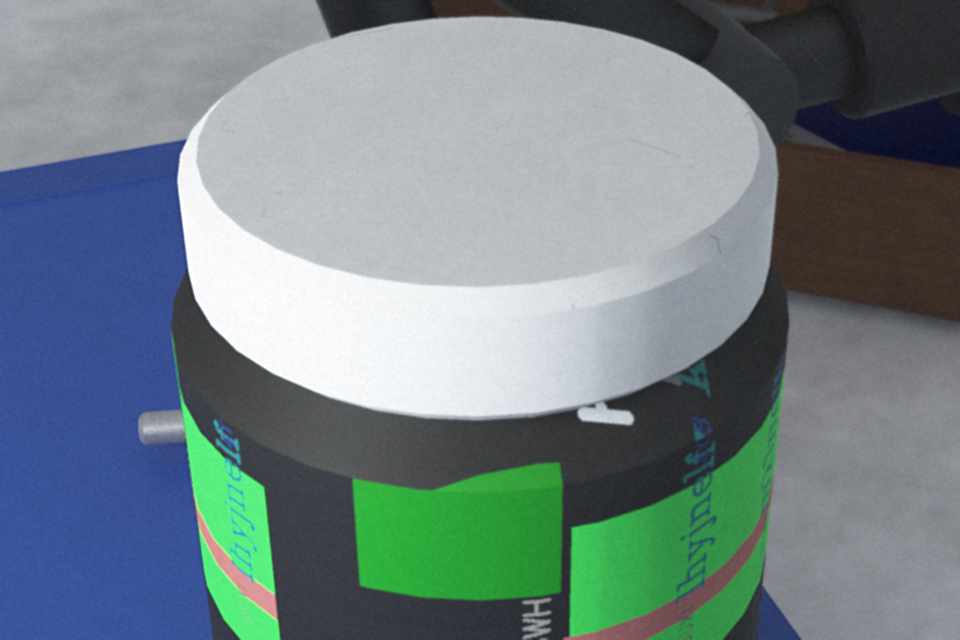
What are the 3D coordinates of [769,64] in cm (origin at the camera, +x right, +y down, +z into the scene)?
(14.1, -12.4, 86.3)

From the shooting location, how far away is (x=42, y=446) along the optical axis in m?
0.34

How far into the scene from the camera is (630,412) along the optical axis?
17.1 centimetres

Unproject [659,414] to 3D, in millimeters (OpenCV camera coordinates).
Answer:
(17, 9, 172)

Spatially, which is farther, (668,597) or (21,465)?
(21,465)

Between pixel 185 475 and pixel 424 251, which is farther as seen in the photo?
pixel 185 475

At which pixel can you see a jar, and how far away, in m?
(481, 340), 0.160 m

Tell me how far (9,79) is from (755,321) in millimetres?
1569

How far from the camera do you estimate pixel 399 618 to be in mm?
177

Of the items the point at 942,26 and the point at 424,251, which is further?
the point at 942,26

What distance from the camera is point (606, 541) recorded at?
0.569 ft

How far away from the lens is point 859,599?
42.04 inches

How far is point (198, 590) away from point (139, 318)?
88 millimetres

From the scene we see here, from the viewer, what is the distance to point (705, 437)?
17.4 centimetres

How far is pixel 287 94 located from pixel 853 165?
1104 millimetres

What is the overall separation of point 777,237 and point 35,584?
1048 millimetres

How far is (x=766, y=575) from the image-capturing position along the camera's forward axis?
3.564 ft

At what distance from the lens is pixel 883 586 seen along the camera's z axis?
42.39 inches
